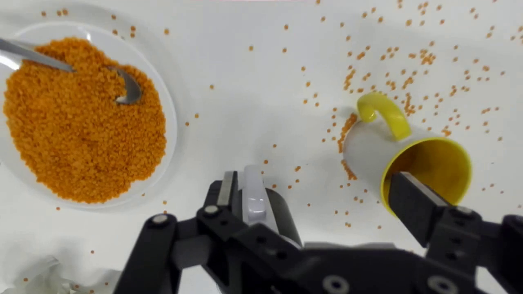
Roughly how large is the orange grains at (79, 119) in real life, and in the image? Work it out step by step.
Real span ≈ 16.1 cm
Endpoints: (21, 158), (146, 76)
Span in pixels = √((146 − 21)² + (158 − 76)²) = 149 px
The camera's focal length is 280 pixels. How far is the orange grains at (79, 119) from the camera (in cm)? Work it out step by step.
Distance = focal length × real span ÷ span in pixels = 280 × 16.1 ÷ 149 = 30.3 cm
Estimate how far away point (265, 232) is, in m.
0.093
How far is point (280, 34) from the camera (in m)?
0.286
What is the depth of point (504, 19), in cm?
29.9
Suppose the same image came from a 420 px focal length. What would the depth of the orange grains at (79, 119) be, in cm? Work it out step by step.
Distance = focal length × real span ÷ span in pixels = 420 × 16.1 ÷ 149 = 45.4 cm
